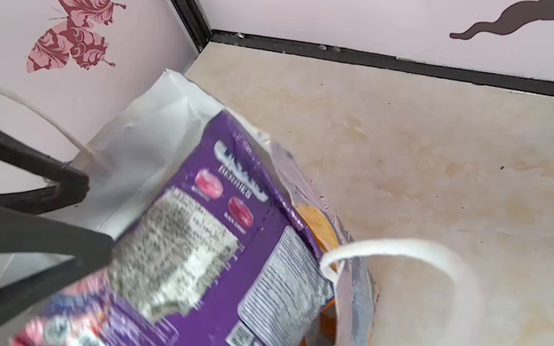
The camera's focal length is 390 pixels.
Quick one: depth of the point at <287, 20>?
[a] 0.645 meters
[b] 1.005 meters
a
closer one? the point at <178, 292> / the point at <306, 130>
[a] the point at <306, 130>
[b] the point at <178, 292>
b
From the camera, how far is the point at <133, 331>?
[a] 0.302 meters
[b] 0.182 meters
b
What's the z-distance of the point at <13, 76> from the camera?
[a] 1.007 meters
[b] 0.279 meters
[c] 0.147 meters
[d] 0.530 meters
d
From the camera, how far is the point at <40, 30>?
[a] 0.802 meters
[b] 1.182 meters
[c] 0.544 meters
c
